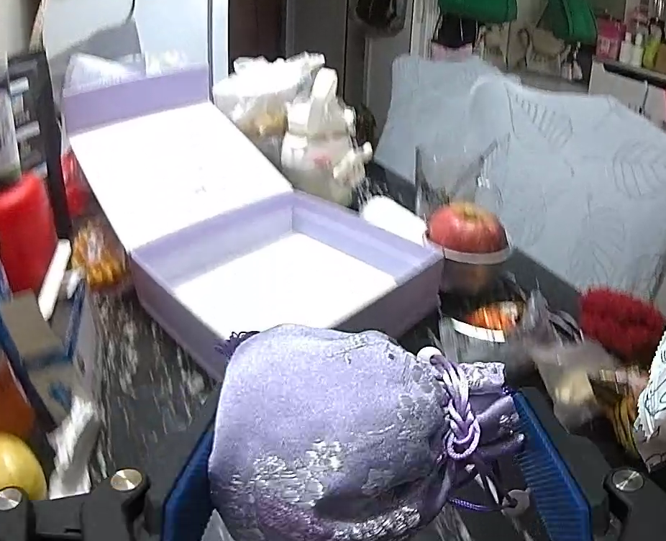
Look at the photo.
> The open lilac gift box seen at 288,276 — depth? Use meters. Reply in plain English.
The range from the camera to the open lilac gift box seen at 288,276 is 0.472m.
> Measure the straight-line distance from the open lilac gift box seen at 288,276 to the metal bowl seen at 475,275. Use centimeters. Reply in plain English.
The open lilac gift box seen at 288,276 and the metal bowl seen at 475,275 sit about 19.4cm from each other.
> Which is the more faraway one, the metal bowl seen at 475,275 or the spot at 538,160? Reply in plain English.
Out of the metal bowl seen at 475,275 and the spot at 538,160, the one further from the camera is the spot at 538,160.
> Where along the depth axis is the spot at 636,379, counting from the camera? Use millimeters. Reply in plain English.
Looking through the camera, the spot at 636,379 is about 259mm away.
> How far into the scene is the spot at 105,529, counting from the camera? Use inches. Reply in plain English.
The spot at 105,529 has a depth from the camera of 2.4in.
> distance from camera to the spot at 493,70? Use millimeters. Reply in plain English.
The spot at 493,70 lies at roughly 915mm from the camera.
